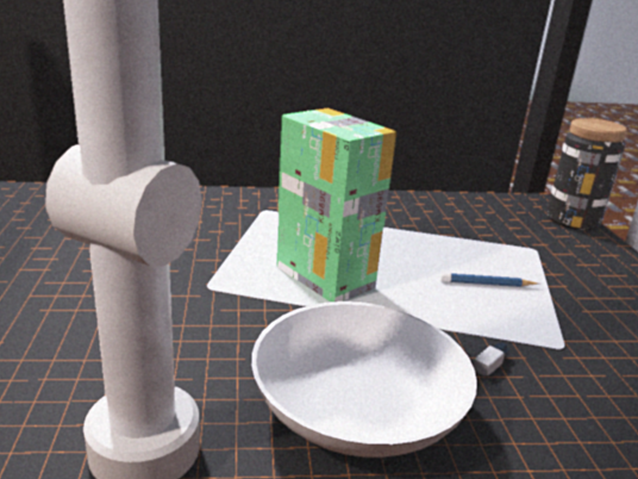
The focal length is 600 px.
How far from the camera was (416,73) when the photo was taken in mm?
1073

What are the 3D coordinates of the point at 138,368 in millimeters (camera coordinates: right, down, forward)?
(-112, 80, 366)

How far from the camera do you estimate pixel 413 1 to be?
3.343ft

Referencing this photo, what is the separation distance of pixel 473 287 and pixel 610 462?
0.25 meters

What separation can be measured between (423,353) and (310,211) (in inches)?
7.32

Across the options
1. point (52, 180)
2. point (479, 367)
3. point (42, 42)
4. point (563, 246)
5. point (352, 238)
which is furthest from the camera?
point (42, 42)

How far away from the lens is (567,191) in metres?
0.83

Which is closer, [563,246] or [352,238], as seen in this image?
[352,238]

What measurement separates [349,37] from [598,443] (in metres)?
0.77

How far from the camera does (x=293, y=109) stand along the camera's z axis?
1.08 meters

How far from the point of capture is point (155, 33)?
0.979 ft

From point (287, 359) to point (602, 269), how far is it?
444mm

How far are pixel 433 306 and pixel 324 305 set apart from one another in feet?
0.49

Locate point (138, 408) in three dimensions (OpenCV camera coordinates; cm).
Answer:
(-11.6, 10.8, 37.9)

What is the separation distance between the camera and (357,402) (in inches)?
19.08

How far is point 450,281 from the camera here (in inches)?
26.70

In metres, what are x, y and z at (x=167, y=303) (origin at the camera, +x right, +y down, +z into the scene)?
(-0.094, 0.039, 0.365)

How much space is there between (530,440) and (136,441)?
0.29 meters

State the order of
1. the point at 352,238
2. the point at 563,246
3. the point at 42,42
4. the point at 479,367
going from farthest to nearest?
the point at 42,42 > the point at 563,246 > the point at 352,238 > the point at 479,367

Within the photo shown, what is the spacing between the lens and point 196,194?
34.7cm

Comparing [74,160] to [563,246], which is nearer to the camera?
[74,160]

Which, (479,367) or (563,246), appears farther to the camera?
(563,246)

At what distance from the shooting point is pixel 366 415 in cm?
47.2
